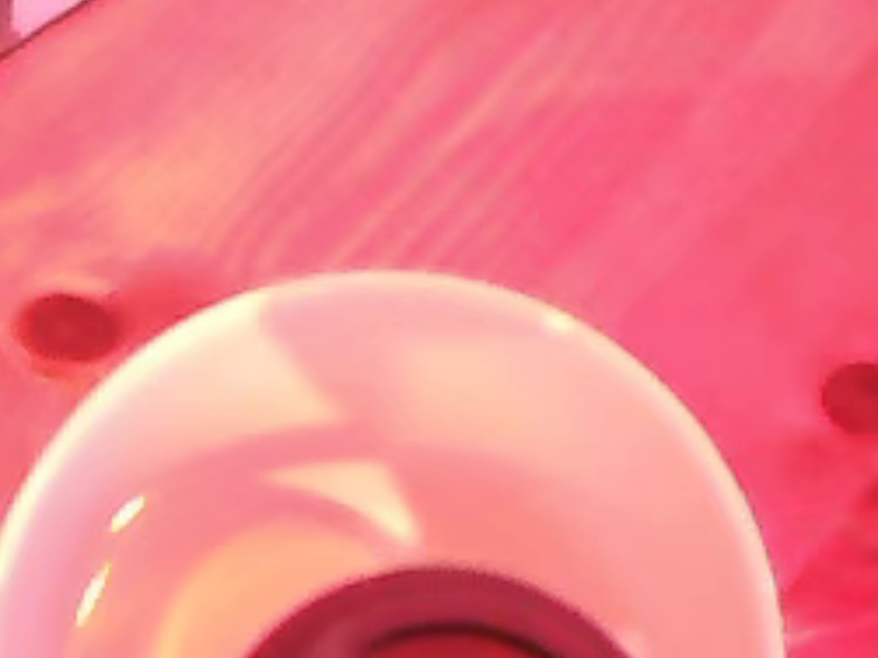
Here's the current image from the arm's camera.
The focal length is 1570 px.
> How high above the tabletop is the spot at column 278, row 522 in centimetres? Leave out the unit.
3.5
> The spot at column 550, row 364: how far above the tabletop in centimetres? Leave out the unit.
7.5
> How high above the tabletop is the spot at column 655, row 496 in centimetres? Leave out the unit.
7.1
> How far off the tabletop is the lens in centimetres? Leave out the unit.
23.7
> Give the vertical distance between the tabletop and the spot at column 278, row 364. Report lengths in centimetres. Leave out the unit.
7.0
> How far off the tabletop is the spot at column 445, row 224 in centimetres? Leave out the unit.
0.0
